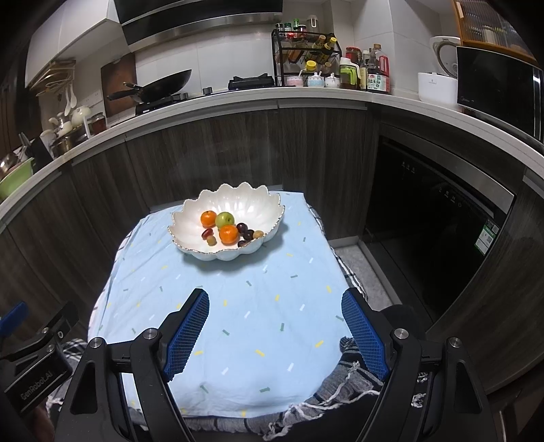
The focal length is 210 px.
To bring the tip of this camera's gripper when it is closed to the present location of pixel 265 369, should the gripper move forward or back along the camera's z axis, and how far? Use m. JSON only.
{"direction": "forward", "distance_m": 0.136}

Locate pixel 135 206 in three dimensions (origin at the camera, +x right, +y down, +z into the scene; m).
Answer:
(-0.622, -0.121, 0.778)

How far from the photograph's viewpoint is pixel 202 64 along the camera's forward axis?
872mm

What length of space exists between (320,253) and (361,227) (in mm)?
672

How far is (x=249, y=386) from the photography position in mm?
245

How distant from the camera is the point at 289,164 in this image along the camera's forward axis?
79.3 centimetres

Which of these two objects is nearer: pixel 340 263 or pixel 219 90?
pixel 340 263

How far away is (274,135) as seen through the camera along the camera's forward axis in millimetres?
714

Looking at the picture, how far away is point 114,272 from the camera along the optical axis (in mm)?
422

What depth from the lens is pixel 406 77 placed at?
616 mm

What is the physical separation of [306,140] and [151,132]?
588mm

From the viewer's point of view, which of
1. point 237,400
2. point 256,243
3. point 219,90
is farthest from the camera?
point 219,90

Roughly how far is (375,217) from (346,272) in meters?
0.59

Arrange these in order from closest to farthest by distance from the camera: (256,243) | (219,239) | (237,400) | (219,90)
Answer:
1. (237,400)
2. (256,243)
3. (219,239)
4. (219,90)

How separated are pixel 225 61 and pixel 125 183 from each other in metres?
0.89

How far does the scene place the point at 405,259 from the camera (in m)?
0.70

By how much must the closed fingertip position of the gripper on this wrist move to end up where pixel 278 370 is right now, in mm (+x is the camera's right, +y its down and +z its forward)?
(4, 167, 135)

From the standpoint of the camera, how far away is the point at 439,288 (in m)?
0.52

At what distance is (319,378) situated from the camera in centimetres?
24.8

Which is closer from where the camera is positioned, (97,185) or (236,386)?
(236,386)

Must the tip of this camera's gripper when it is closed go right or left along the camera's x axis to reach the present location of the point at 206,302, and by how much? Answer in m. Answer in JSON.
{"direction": "left", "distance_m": 0.039}

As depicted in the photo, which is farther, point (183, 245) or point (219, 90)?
point (219, 90)

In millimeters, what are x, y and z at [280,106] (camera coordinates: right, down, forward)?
(19, -449, 646)

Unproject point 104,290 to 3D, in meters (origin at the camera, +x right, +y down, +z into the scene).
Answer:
(-0.428, 0.141, 0.383)

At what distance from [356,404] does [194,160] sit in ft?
2.71

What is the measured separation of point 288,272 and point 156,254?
1.127ft

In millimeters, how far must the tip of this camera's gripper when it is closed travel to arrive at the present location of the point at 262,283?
281
